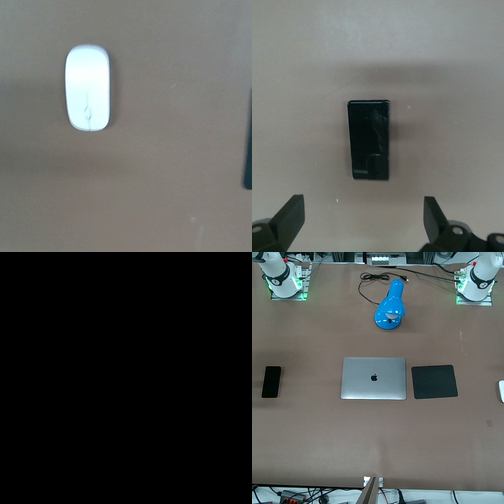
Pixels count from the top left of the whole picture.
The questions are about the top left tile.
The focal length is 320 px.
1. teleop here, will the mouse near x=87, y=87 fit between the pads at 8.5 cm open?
yes
